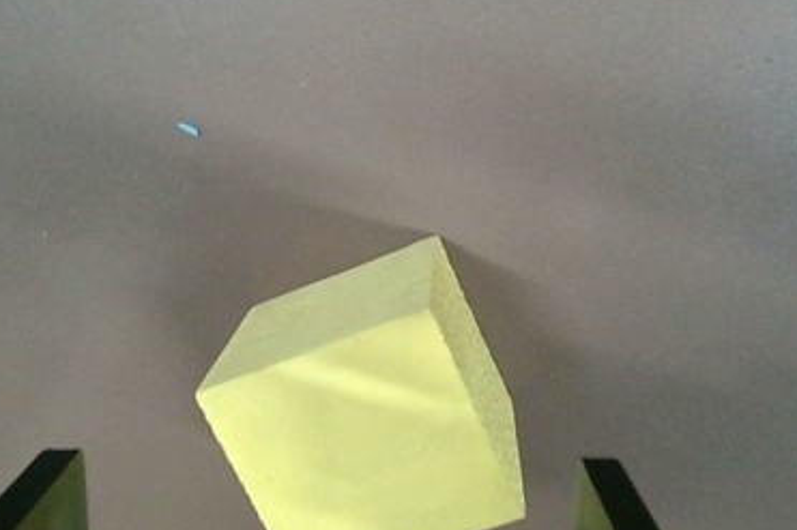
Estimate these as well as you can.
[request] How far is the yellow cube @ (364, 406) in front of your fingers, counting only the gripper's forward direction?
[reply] Around 38 millimeters
